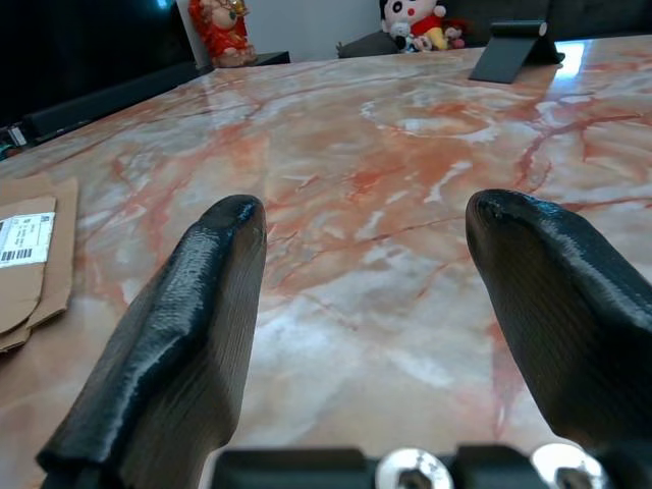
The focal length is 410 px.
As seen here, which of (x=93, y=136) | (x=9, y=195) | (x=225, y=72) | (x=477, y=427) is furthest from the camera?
(x=225, y=72)

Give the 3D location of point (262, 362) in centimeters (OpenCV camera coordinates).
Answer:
(-2.9, 5.4, 18.4)

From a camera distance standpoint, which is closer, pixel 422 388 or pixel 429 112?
pixel 422 388

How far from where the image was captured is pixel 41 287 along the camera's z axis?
259mm

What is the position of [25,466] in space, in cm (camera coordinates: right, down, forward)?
(-11.9, 8.9, 16.4)

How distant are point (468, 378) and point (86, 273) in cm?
24.6

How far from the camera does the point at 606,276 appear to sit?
60mm

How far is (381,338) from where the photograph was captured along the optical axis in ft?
0.61

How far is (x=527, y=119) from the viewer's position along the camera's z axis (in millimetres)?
365

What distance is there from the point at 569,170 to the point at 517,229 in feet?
0.81

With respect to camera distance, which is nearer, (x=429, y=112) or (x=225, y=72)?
(x=429, y=112)

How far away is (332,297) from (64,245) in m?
0.22

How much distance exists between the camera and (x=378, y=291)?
0.21 m

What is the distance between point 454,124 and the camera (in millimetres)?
382

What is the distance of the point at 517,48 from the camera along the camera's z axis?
1.522ft

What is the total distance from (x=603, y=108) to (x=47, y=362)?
0.45 m

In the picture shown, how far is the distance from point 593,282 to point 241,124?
0.48 m

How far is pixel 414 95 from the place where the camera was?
482 mm

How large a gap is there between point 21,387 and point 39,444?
4.1 cm

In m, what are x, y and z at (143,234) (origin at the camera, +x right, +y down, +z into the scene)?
(-0.136, -0.005, 0.306)

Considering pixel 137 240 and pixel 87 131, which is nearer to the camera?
pixel 137 240

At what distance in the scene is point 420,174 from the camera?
309mm

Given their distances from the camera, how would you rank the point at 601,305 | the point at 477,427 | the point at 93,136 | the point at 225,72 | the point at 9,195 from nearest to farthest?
the point at 601,305, the point at 477,427, the point at 9,195, the point at 93,136, the point at 225,72
